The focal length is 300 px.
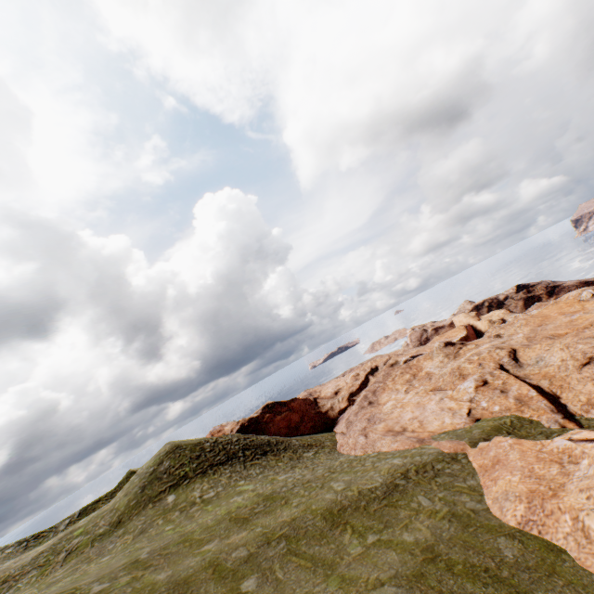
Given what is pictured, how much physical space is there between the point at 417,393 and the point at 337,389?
36369 millimetres

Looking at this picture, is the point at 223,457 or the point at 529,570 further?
the point at 223,457

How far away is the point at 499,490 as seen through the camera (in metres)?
15.5

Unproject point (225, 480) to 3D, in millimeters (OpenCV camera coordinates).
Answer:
(-7565, 19277, 31234)

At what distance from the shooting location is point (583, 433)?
60.5 ft

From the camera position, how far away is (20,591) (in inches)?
937

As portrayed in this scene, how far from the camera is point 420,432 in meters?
30.2

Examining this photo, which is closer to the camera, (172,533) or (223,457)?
(172,533)

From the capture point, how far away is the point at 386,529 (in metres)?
15.3

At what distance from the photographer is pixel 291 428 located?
174ft

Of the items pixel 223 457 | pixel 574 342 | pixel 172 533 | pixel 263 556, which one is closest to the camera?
pixel 263 556

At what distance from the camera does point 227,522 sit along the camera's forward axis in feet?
67.7

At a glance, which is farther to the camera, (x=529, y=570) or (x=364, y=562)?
(x=364, y=562)

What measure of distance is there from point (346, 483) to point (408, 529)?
7799mm

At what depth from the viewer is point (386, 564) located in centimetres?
1238

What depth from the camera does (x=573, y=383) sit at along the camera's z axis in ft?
88.9

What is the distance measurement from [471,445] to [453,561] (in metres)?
12.7

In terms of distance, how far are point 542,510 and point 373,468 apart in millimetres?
12376

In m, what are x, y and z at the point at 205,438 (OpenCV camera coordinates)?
(-13.56, 21.00, 44.06)

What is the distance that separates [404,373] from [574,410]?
1179 inches

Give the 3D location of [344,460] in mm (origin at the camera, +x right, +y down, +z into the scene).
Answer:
(4768, 16340, 29625)

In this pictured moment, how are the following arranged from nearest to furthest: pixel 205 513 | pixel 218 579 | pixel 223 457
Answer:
pixel 218 579 → pixel 205 513 → pixel 223 457

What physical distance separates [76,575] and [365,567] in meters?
21.4
